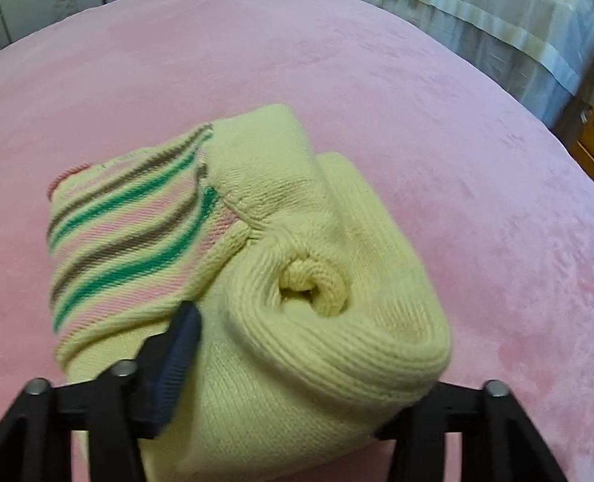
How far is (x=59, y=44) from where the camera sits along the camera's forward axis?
20.34 inches

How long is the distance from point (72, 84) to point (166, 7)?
444 mm

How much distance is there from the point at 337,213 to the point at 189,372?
0.245ft

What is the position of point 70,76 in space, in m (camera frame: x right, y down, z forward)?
(-0.370, -0.275, 0.361)

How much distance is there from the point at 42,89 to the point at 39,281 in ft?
1.388

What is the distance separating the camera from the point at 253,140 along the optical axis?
140 mm

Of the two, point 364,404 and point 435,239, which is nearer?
point 364,404

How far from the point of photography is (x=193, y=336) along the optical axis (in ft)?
0.301

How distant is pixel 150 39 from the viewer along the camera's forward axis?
424 mm

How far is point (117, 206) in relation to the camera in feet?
0.448

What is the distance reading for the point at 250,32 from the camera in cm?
40.9

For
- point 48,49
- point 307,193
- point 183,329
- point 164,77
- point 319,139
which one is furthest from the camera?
point 48,49

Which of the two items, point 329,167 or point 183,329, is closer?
point 183,329

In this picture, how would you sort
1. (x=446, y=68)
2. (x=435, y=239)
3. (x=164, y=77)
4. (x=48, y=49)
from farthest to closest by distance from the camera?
(x=48, y=49), (x=446, y=68), (x=164, y=77), (x=435, y=239)

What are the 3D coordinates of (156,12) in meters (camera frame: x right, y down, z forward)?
(-0.331, -0.567, 0.558)

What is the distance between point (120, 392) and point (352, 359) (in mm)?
58

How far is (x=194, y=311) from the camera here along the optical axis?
0.324 ft

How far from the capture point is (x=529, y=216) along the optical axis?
0.222 meters

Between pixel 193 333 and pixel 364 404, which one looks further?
pixel 193 333

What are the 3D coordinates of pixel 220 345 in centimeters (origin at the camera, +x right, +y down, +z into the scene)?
(-2.3, 3.2, 9.0)

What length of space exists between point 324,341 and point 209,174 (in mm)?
89

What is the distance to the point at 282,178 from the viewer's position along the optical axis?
0.393 feet

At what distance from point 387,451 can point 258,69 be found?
0.382 meters
